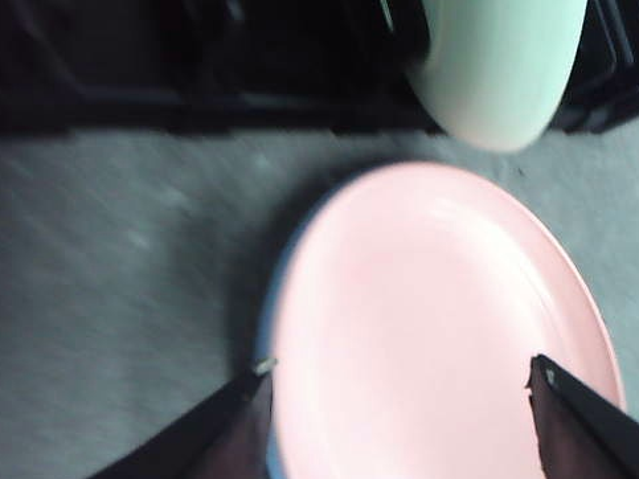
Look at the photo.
Can you tell how far the pink plate near (433, 351) is from the camera? Roughly 29.1 centimeters.
In which lateral direction, left or right, does the pink plate near (433, 351) sit relative to the gripper? Hmm, right.
